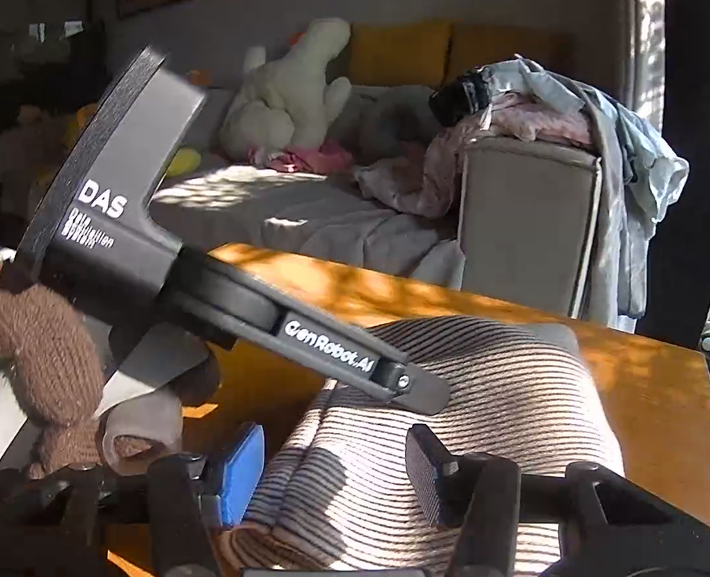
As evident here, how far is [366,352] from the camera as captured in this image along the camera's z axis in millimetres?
165

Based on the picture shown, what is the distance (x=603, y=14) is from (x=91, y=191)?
5.500ft

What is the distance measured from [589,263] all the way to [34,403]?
932mm

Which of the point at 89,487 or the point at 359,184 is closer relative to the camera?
the point at 89,487

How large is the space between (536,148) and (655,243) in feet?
1.90

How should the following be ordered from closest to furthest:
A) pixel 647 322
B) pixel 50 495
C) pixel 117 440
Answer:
pixel 50 495 → pixel 117 440 → pixel 647 322

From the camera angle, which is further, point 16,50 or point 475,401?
point 16,50

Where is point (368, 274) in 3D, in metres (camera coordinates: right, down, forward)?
(0.015, -0.016, 0.561)

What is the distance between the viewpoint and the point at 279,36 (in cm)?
188.4

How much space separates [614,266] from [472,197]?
33.8cm

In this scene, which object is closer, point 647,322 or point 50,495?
point 50,495

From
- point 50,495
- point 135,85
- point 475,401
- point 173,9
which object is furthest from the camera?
point 173,9

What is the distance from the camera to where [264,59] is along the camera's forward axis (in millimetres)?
1703

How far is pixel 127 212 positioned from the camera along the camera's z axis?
14.4cm

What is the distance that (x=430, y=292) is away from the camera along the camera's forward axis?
0.52 metres

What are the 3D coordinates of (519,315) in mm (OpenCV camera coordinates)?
(167, 26, 475)

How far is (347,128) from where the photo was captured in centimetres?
152.7

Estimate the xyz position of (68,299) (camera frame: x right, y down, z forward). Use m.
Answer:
(-0.105, 0.003, 0.157)

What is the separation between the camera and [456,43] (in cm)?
150.3

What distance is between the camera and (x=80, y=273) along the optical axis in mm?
148

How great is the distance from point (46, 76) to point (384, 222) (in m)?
2.40

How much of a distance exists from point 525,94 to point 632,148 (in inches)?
10.08

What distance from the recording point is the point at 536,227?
0.81m
